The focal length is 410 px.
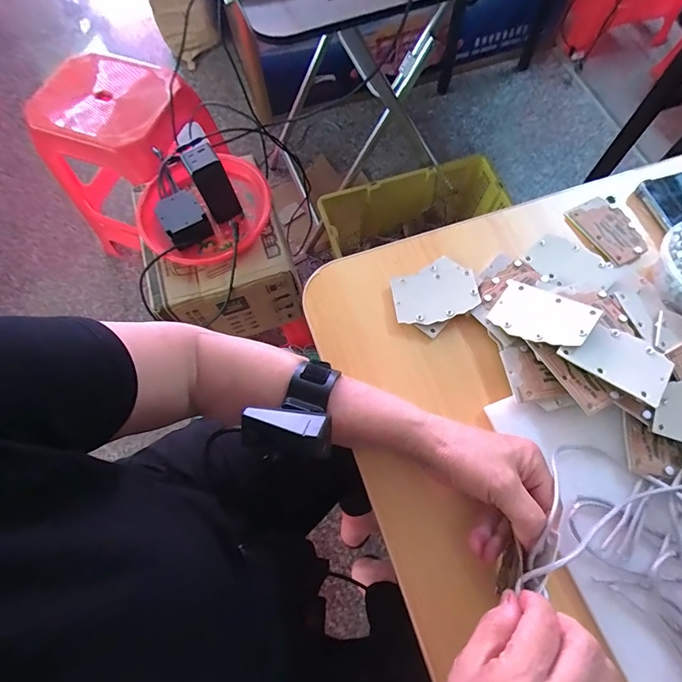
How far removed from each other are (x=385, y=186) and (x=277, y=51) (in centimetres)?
56.4

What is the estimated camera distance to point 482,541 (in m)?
0.311

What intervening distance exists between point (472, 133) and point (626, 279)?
1.254 meters

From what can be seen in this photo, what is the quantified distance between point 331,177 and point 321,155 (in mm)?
97

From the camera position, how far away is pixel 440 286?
0.418 meters

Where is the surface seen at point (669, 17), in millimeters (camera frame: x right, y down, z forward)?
(1205, -1184, 1491)

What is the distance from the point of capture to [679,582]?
31.8 centimetres

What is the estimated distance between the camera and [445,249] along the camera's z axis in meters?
0.448

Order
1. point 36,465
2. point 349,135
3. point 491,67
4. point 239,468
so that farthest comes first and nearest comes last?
point 491,67, point 349,135, point 239,468, point 36,465

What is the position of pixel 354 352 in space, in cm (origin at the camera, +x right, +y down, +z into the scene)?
(1.4, 1.1, 40.9)

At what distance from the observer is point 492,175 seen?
1.093 m

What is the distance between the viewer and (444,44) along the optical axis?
1.310 m

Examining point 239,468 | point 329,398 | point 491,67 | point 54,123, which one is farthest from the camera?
point 491,67

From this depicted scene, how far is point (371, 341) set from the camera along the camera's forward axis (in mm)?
410

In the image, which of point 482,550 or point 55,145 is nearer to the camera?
point 482,550

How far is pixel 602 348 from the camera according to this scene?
0.353 metres

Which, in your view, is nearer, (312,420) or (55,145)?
(312,420)

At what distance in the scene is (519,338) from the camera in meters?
0.380

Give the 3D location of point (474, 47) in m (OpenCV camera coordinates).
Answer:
(0.483, -1.066, 1.478)

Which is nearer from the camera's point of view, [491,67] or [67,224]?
[67,224]

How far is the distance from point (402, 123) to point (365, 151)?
556 millimetres

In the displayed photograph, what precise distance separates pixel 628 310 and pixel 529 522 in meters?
0.235

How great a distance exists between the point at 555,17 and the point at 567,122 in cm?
34.2
